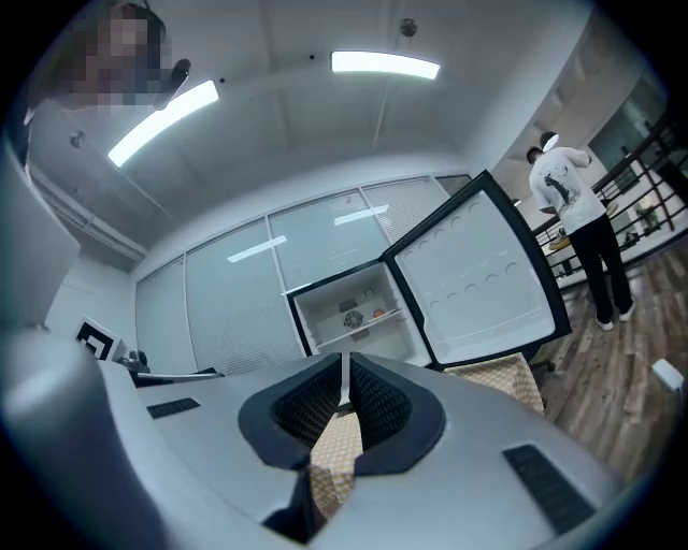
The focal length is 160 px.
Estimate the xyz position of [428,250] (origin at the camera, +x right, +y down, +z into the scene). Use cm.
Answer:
(25.8, -7.7, 46.4)

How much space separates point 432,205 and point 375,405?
7.168ft

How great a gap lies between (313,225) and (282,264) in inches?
20.07

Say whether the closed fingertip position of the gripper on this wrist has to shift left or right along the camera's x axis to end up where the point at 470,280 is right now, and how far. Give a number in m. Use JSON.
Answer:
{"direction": "right", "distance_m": 0.349}

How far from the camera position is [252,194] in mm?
1705

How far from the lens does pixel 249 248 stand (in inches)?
58.57

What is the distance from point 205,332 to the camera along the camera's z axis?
1.21 metres

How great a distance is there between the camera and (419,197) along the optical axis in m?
1.78

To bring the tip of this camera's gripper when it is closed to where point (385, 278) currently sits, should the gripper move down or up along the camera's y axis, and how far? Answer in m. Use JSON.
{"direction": "up", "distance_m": 0.041}

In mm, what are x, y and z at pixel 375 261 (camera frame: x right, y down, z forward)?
(122, -55, 623)

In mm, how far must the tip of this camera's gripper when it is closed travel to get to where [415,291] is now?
470

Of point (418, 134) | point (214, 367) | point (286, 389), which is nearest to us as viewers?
point (286, 389)

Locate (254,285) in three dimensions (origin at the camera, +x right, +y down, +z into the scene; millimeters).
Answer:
(-823, 87, 1373)

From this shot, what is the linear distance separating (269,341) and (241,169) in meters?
2.32

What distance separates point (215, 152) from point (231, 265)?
5.767 ft

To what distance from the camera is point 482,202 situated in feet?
1.04

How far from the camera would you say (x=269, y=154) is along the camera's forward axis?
194.8cm

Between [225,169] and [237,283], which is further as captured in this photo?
[225,169]

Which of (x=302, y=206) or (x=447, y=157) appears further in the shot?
(x=447, y=157)

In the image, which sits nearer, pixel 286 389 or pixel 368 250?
pixel 286 389

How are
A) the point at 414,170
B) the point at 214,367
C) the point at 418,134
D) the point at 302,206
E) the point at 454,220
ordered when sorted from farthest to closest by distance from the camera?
the point at 418,134
the point at 414,170
the point at 302,206
the point at 214,367
the point at 454,220

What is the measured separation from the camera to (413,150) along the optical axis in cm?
207.0

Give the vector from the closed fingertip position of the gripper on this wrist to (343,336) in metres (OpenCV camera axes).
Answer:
(0.004, 0.173, 0.473)

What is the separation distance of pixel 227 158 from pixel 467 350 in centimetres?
308.0

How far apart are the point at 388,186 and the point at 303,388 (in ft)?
7.10

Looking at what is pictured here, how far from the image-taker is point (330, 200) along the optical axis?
5.583 ft

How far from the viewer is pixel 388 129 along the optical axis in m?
2.05
